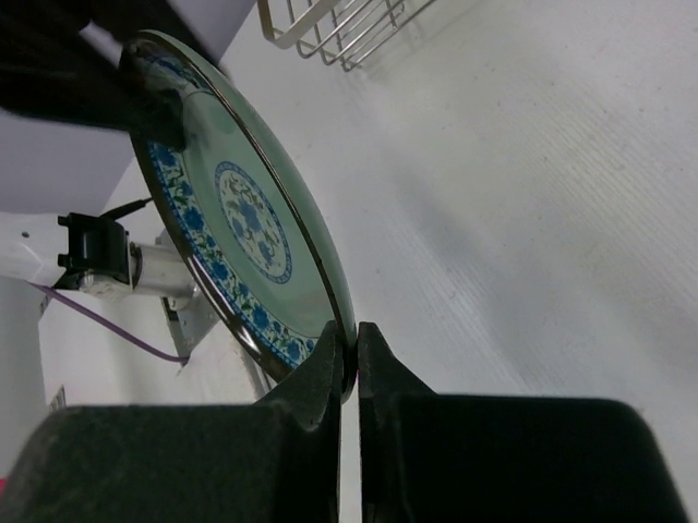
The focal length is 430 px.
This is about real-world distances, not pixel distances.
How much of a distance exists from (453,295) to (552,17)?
0.731ft

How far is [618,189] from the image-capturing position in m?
0.28

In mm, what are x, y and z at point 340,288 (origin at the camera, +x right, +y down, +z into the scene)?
(-4, 7, 128)

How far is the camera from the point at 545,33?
320mm

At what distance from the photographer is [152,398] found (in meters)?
0.61

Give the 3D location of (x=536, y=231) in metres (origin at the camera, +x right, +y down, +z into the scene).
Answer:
(0.131, -0.024, 0.307)

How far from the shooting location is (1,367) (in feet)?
4.76

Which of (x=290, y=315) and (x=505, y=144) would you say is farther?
(x=505, y=144)

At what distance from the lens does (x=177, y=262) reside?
548mm

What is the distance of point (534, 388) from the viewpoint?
0.965 ft

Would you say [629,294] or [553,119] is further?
[553,119]

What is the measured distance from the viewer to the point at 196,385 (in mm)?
542

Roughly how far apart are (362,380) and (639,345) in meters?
0.24

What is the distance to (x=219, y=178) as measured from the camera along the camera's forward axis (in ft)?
0.61

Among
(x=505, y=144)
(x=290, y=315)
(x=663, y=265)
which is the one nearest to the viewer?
(x=290, y=315)

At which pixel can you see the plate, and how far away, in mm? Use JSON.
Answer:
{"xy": [240, 207], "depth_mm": 186}

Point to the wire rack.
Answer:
(338,27)

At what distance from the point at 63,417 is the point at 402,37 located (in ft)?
1.45

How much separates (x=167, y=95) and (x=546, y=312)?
0.26m
